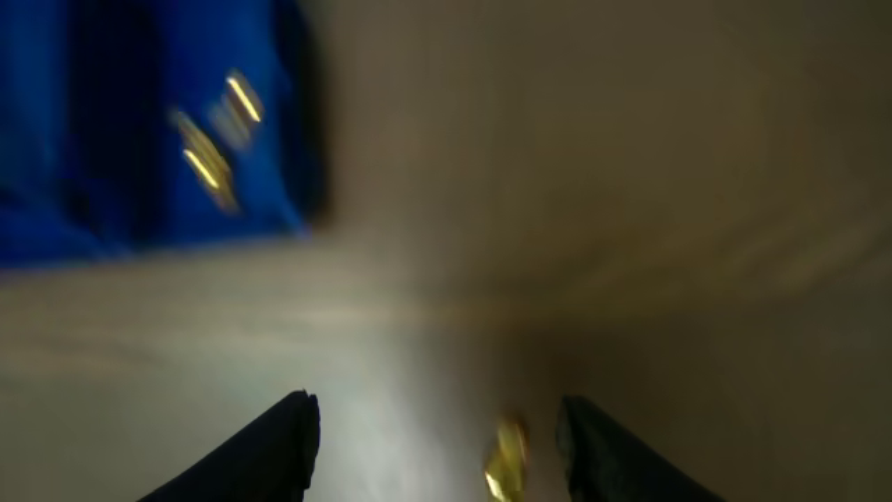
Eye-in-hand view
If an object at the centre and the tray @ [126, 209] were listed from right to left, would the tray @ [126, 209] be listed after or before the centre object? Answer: after
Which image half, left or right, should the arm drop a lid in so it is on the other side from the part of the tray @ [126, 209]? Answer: right
